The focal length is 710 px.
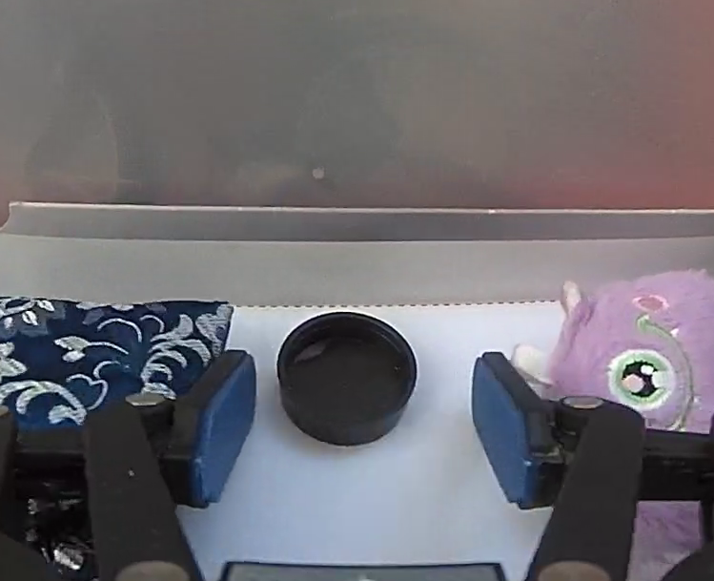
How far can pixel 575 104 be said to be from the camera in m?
0.182

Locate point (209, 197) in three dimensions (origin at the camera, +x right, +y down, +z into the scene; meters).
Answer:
(-0.040, -0.024, 0.187)

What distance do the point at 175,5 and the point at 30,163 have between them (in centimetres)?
5.8

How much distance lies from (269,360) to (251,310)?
1.5cm

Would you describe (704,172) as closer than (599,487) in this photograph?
No

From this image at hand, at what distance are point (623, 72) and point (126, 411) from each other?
15.1 cm

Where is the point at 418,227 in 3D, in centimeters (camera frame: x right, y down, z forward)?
(1.5, -1.6, 17.8)

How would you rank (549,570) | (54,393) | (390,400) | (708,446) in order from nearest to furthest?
(549,570)
(708,446)
(54,393)
(390,400)

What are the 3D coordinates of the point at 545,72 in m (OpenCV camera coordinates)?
(0.050, -0.056, 0.176)

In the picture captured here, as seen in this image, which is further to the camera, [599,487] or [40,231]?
[40,231]

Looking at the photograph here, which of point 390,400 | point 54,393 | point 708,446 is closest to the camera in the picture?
point 708,446

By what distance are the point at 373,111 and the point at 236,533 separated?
0.108 metres

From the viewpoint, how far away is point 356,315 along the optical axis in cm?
17.6

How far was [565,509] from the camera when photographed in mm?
76

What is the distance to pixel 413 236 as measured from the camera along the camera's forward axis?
0.179 m

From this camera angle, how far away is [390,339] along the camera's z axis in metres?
0.175

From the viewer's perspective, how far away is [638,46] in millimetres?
173

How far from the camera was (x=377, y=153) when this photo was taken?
18.6cm

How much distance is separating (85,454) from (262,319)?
98mm

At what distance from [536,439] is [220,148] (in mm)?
113

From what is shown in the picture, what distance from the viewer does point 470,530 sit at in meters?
0.155

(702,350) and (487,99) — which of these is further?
(487,99)

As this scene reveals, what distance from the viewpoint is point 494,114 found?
0.598ft
